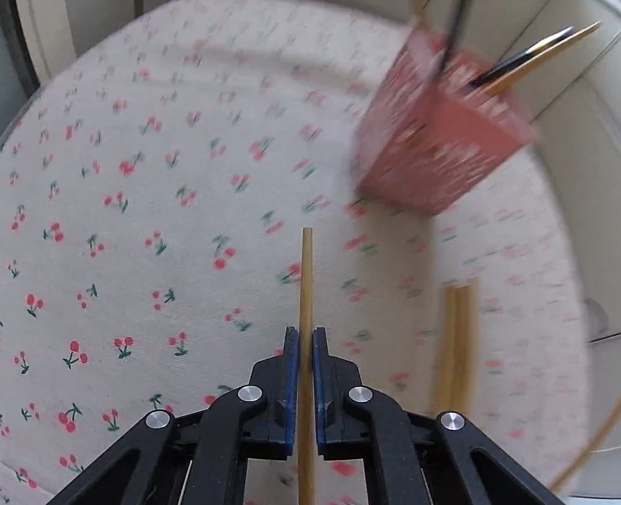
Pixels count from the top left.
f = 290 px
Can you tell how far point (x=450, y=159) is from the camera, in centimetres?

15.0 centimetres

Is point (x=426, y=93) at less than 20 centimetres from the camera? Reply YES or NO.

YES

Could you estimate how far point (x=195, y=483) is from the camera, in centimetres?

4.3 centimetres

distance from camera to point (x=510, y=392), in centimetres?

16.9 centimetres

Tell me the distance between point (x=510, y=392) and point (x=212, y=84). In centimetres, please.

33.9 centimetres

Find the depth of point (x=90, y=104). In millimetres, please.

168 millimetres

